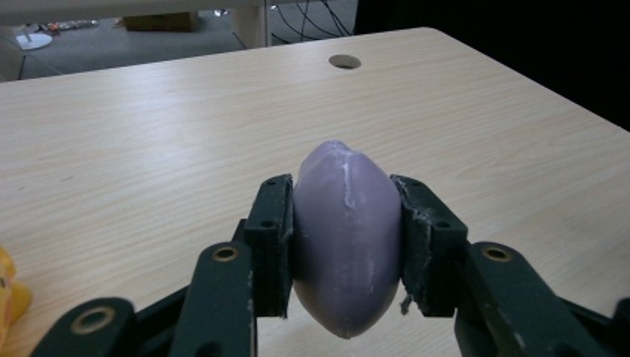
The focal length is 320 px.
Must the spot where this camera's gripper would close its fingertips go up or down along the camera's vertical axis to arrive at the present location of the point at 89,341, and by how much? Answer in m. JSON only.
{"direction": "down", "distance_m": 0.017}

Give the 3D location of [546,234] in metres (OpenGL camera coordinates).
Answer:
(0.207, -0.050, -0.287)

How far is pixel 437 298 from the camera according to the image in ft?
0.251

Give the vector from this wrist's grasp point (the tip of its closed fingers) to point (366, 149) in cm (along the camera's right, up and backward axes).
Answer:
(4.6, 3.9, -23.9)

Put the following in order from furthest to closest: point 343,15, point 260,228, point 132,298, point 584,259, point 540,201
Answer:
point 343,15 → point 540,201 → point 584,259 → point 132,298 → point 260,228

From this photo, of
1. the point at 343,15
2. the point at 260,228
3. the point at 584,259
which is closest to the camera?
the point at 260,228

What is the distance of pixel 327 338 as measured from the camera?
0.684 feet

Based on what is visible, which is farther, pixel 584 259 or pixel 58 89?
pixel 58 89

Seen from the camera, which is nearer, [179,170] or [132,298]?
[132,298]

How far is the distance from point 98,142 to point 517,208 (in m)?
0.423

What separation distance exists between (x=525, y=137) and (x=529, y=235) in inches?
6.59

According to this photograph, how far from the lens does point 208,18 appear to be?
2621 millimetres

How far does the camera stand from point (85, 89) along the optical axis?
15.64 inches

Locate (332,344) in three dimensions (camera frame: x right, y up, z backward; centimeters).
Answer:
(1.1, -10.6, -20.6)

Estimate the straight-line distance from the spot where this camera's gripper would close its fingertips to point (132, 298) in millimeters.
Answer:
184

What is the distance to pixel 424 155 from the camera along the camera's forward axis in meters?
0.354

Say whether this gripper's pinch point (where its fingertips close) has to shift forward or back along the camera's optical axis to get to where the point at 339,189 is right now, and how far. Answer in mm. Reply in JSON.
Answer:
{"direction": "back", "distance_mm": 33}

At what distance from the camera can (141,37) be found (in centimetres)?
226.7

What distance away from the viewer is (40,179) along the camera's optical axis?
288mm

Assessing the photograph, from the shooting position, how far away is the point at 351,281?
0.077m

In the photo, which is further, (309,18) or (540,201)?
(309,18)

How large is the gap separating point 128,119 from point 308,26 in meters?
2.154

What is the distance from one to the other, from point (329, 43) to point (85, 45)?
7.561 ft

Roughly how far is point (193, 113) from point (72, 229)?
6.99 inches

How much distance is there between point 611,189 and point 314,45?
1.468 feet

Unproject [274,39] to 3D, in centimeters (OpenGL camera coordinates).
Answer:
(-26.8, 91.0, -210.2)

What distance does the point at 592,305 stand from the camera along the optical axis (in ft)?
0.785
